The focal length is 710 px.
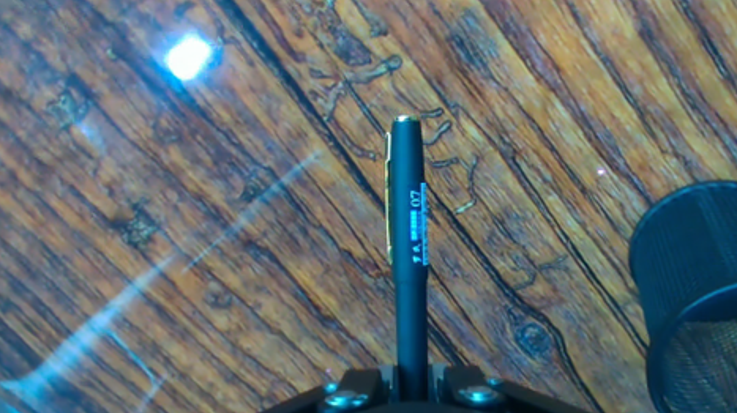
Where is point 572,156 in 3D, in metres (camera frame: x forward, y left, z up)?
(0.353, -0.103, 0.025)

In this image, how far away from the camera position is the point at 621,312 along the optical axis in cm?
38.7

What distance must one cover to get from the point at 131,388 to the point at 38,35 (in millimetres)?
232

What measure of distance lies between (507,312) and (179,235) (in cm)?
19.4

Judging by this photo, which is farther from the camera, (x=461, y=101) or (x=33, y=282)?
(x=33, y=282)

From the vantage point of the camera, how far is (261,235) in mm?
412

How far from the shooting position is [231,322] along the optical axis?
17.52 inches

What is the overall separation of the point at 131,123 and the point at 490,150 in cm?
19.4

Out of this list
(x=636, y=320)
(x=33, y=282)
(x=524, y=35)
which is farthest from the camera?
(x=33, y=282)

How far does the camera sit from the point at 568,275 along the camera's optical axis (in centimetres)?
38.4

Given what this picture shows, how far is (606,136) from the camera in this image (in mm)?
345

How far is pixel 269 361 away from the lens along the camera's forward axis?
1.486ft

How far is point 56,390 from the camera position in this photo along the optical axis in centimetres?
50.0

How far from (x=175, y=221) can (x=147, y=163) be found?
37 millimetres

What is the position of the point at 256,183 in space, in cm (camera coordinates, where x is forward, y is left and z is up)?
(39.7, 6.1, 1.3)

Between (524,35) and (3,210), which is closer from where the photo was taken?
(524,35)

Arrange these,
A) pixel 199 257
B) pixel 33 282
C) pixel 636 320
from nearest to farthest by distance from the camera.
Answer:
pixel 636 320 < pixel 199 257 < pixel 33 282

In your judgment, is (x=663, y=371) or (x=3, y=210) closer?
(x=663, y=371)

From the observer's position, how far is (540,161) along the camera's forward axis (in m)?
0.358

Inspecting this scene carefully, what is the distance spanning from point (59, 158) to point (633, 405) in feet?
1.177

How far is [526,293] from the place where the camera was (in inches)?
15.53

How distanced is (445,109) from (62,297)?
272mm

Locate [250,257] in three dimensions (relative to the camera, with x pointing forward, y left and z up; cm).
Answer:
(42.1, 6.8, -3.0)
